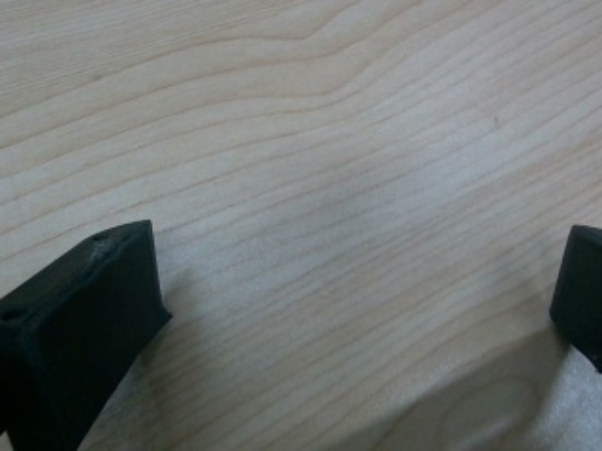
Is the spot at pixel (x=2, y=21) more in the foreground than the spot at pixel (x=149, y=132)? -> no
Checking: how far is the spot at pixel (x=475, y=374) from my camera right now? Roughly is fine. Reply in plain English. -> Close to 0.09 m.
What distance separates the spot at pixel (x=149, y=132) from the spot at pixel (x=354, y=299)? Roughly is fine. Reply in plain English. -> Roughly 0.08 m in a straight line.
